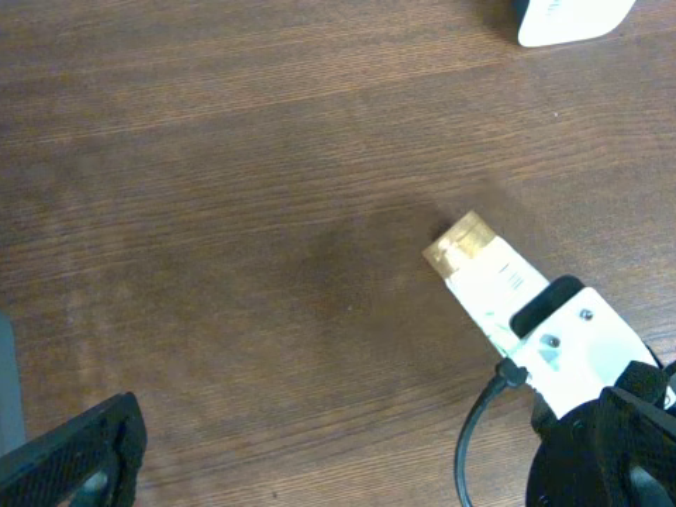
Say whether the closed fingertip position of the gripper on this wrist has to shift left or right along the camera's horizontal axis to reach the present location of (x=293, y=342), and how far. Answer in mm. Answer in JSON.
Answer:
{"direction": "left", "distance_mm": 39}

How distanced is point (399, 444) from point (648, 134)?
1.052ft

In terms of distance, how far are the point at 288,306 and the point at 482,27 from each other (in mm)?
286

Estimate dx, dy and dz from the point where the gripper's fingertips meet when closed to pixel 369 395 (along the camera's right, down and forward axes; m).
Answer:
(0.017, 0.070, 0.240)

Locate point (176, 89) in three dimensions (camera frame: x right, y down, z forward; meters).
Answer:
(-0.132, -0.135, 0.385)

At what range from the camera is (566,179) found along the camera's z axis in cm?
35.6

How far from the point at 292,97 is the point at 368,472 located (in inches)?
11.64

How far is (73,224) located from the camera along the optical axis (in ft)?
1.212

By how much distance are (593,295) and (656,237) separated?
0.186m

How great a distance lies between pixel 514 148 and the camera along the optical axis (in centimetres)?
36.2

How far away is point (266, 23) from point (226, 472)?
0.357 meters

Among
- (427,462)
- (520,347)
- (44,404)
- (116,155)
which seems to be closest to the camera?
(520,347)

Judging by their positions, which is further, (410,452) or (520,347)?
(410,452)

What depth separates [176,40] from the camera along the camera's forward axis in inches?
15.47

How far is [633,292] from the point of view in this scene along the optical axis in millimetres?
337

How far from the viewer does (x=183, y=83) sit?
386 millimetres

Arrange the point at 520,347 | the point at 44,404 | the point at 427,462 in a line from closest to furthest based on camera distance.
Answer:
the point at 520,347, the point at 427,462, the point at 44,404

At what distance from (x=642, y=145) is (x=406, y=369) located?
267 millimetres

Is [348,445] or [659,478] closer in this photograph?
[659,478]

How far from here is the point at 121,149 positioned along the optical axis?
1.241 ft

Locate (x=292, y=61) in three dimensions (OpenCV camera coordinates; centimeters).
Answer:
(-3.7, -16.0, 38.5)

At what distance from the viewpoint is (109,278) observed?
1.183 ft

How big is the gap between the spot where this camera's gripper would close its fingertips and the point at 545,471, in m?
0.097

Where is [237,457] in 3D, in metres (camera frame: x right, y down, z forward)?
(-0.072, 0.146, 0.332)

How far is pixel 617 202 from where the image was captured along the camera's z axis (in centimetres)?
35.0

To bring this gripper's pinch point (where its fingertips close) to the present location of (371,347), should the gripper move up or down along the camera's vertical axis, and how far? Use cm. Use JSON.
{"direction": "down", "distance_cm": 3.6}

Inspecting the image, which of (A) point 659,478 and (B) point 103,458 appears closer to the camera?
(A) point 659,478
